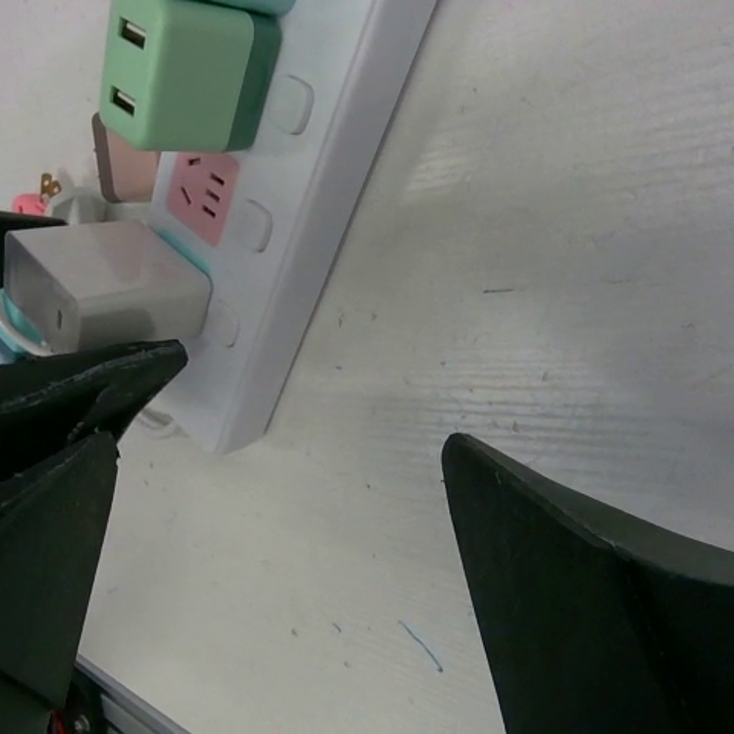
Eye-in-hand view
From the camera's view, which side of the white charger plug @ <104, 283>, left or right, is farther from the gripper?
left
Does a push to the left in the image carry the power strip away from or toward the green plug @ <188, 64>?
toward
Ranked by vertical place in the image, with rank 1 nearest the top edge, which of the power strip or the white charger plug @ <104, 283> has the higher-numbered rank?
the white charger plug
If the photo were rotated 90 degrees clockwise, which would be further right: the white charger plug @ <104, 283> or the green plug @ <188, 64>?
the green plug
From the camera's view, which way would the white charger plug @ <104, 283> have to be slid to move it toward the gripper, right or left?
right
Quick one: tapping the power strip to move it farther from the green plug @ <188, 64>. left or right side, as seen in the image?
left
